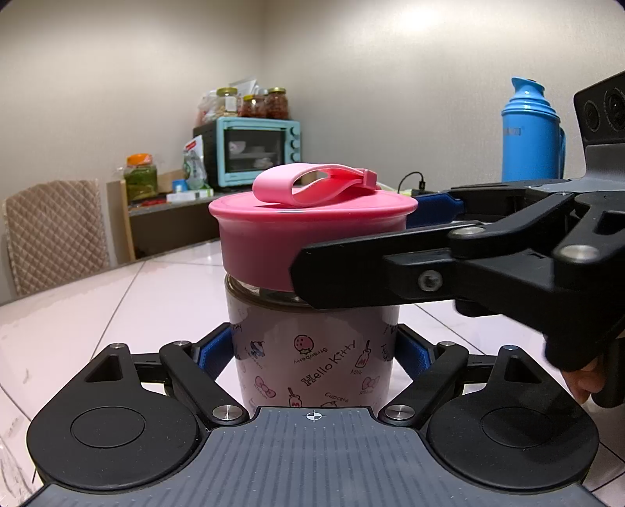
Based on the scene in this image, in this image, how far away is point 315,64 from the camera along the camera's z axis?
1.158 metres

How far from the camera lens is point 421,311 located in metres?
0.308

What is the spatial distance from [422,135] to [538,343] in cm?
92.4

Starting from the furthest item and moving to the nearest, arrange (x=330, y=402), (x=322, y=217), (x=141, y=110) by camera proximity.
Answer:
(x=141, y=110) > (x=330, y=402) > (x=322, y=217)

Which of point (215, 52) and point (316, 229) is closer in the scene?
point (316, 229)

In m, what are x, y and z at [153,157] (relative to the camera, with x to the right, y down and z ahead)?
(-0.699, -0.437, 1.089)

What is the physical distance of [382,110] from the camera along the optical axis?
1.032m

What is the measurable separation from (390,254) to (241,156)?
1.194m

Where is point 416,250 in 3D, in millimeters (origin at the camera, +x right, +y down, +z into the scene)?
(28, -2, 76)

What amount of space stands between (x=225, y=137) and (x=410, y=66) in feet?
2.538

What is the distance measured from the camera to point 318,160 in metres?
1.288

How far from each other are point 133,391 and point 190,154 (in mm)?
1187

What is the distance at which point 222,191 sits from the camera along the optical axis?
110.9cm

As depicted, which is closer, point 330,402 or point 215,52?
point 330,402

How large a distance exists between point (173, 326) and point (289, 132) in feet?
3.808

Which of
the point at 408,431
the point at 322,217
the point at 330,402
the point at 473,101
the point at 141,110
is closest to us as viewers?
the point at 408,431

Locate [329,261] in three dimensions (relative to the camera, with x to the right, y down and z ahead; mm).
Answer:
(4, 1, 85)

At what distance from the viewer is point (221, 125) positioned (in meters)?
1.018

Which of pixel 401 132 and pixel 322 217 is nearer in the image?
pixel 322 217

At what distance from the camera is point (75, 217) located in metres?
0.790

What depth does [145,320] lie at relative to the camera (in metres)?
0.286

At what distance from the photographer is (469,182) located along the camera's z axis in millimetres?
891
